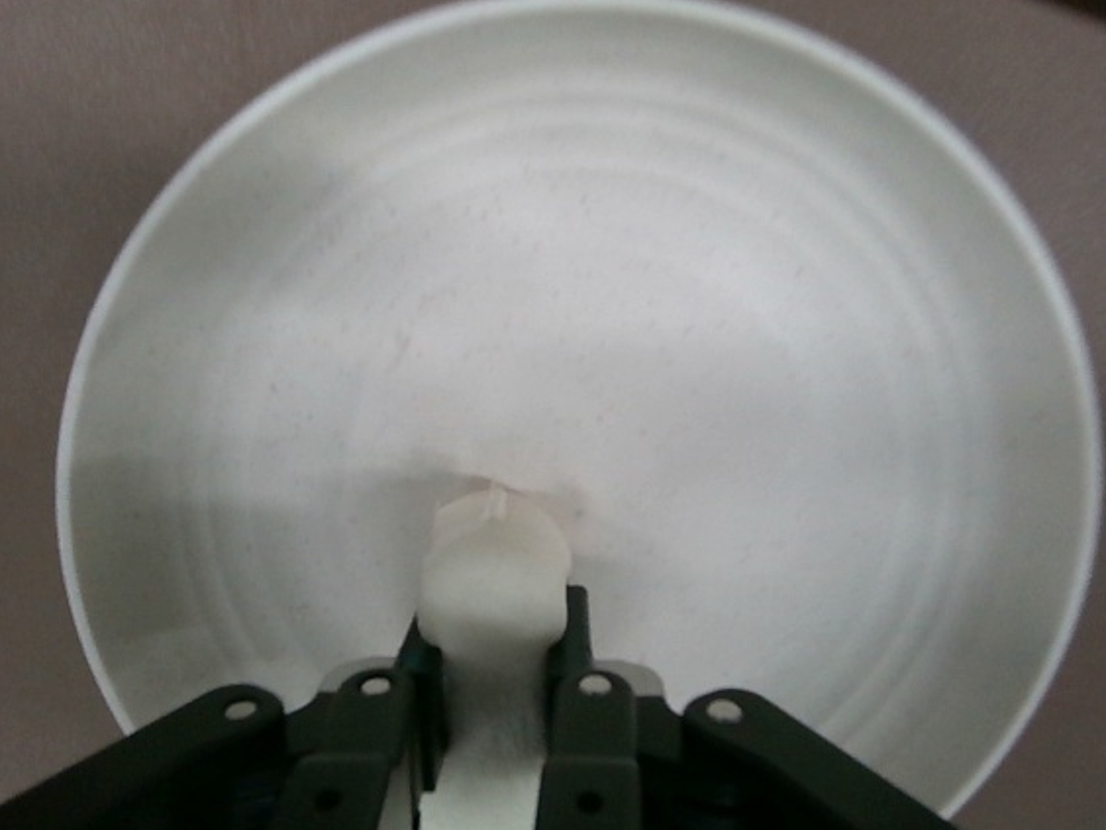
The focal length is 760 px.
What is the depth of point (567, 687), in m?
0.119
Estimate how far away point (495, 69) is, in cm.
14.4
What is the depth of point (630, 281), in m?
0.156
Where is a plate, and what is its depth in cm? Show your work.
Pixel: (630, 256)
Edges: (87, 330), (1098, 429)
Apparent span = sqrt((1098 - 87)^2 + (429 - 330)^2) = 1016 px
Real span ≈ 20.1 cm
Distance from the camera = focal length * real span / apparent span = 760 * 20.1 / 1016 = 15.0 cm
